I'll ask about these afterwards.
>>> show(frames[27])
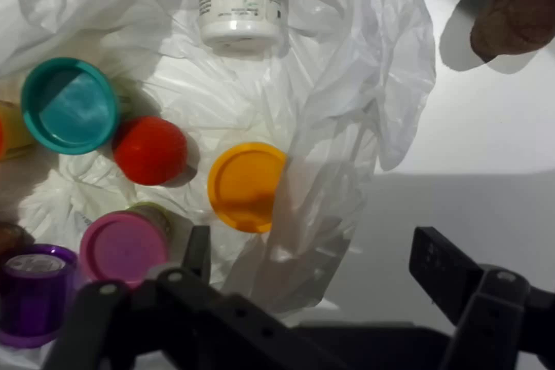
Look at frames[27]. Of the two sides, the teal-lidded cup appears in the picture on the left.
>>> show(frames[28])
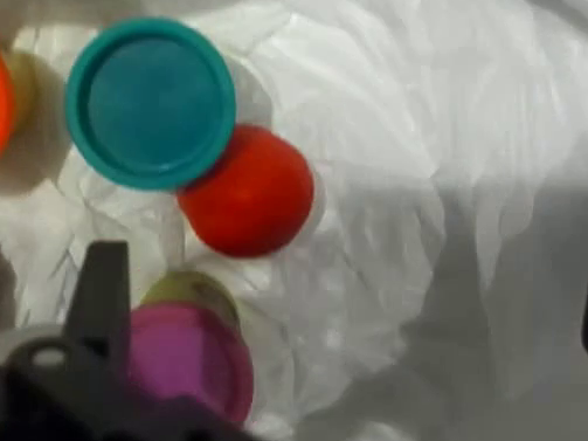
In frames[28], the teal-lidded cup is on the left.
